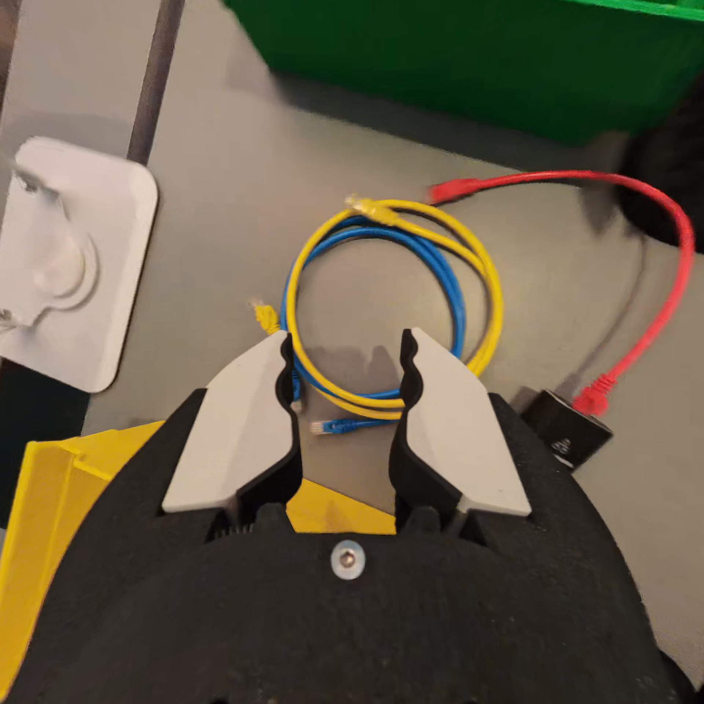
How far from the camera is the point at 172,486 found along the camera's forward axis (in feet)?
0.209

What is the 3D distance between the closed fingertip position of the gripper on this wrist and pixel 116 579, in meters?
0.112

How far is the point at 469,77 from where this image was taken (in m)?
0.188

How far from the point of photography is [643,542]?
0.226 meters

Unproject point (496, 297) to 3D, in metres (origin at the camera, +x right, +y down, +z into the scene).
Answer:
(0.107, -0.041, 0.218)

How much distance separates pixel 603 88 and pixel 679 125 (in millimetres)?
79

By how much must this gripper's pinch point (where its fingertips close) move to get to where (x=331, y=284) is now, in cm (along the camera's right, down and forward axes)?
(-1.7, -5.0, 11.1)

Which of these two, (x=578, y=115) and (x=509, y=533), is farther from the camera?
(x=578, y=115)

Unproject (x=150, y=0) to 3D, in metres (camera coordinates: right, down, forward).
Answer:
(-0.182, -0.319, 0.268)

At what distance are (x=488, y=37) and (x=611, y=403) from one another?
250 mm

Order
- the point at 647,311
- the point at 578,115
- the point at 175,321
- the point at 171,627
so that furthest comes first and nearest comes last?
1. the point at 175,321
2. the point at 647,311
3. the point at 578,115
4. the point at 171,627

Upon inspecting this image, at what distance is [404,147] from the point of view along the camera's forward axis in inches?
9.41

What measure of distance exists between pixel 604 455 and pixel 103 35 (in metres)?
0.572

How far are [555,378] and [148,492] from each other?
0.262 m

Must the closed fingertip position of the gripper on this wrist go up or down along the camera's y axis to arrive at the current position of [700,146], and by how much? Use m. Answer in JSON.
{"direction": "up", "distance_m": 0.124}

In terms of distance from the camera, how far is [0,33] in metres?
0.350

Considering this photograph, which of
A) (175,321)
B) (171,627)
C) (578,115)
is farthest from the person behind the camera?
(175,321)

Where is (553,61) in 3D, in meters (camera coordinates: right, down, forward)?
(0.108, -0.155, 0.158)

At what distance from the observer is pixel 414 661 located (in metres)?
0.039

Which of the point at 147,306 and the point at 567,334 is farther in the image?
the point at 147,306

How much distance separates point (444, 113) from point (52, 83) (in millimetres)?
379

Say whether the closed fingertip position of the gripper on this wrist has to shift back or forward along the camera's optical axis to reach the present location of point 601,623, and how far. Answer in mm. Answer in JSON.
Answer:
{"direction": "back", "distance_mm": 98}

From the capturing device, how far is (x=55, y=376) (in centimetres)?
30.2

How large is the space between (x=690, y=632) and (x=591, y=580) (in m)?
0.327

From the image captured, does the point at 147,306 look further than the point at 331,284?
Yes

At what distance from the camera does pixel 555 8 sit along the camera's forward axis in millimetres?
133

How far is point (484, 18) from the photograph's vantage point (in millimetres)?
148
